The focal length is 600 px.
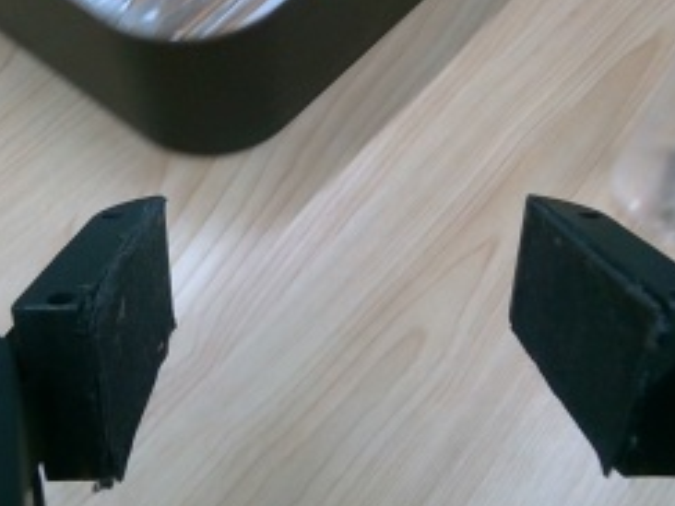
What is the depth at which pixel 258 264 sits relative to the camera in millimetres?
227

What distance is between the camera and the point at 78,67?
0.244m

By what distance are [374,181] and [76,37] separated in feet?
0.422

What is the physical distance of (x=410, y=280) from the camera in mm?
227

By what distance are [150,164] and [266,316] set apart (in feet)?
0.275

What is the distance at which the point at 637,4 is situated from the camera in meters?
0.304

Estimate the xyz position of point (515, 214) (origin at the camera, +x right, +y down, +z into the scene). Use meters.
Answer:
(0.070, -0.015, 0.242)

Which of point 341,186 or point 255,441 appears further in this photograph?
point 341,186

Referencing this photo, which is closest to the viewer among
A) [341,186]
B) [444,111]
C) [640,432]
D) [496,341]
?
[640,432]

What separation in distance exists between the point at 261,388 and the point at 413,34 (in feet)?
0.597

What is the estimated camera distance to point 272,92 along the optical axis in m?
0.232

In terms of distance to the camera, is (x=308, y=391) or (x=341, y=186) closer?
(x=308, y=391)

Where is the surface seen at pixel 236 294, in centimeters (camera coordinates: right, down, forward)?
(-3.8, 1.5, 22.1)

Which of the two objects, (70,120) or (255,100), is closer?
(255,100)

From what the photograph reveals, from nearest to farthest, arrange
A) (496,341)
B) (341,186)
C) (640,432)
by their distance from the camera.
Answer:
(640,432) → (496,341) → (341,186)

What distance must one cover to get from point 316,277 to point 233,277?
0.031m

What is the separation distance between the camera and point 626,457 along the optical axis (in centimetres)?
7.9

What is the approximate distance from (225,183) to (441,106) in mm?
101

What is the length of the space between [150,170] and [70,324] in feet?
0.606

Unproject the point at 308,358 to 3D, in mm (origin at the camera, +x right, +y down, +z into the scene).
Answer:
(-11, 37, 211)

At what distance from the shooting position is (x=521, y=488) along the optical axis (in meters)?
0.195

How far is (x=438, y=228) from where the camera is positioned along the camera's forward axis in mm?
238

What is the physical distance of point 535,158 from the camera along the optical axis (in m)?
0.256
